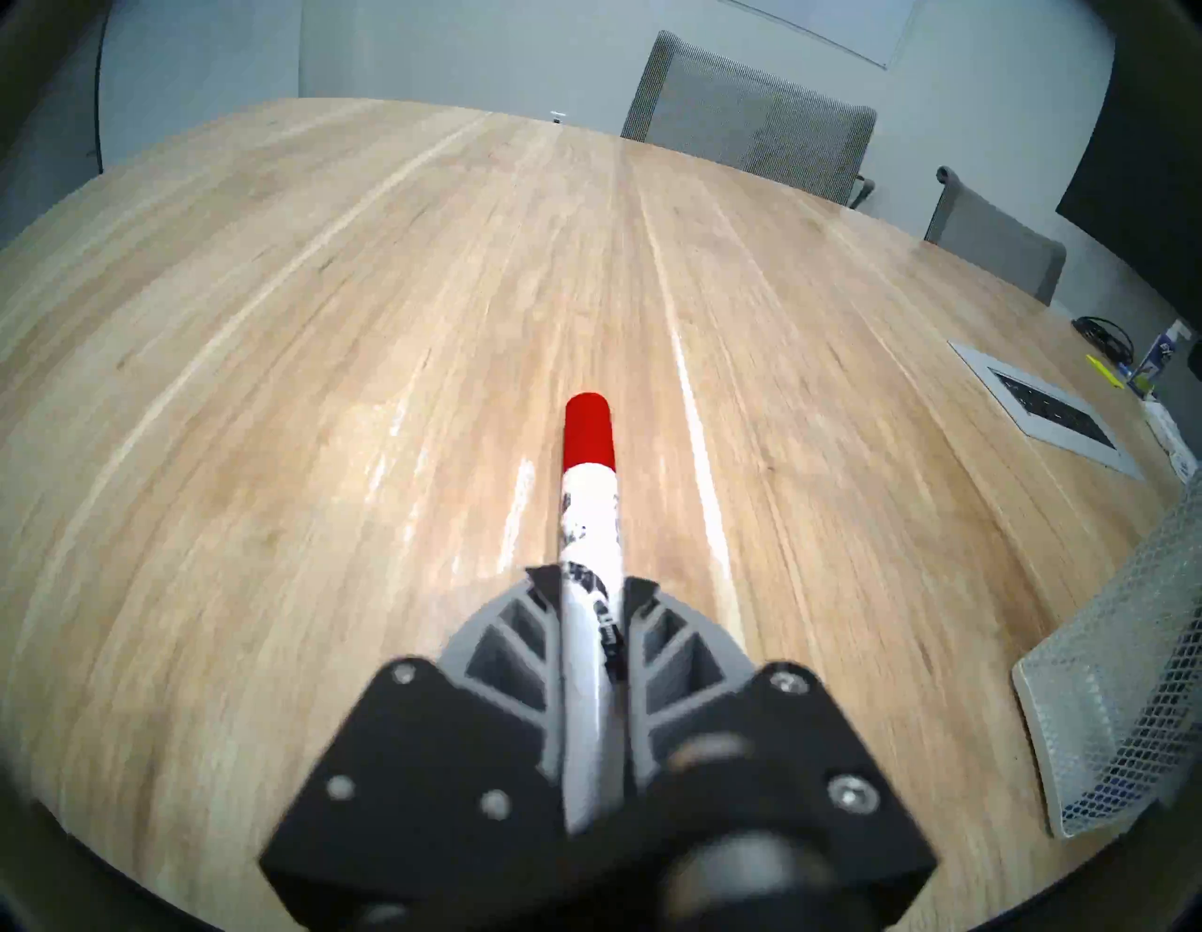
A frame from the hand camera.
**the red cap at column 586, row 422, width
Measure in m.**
0.016 m.

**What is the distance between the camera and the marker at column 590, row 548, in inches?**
4.6 in.

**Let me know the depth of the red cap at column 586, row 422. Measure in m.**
0.157 m.

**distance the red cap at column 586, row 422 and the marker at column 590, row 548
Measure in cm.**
5.3 cm.

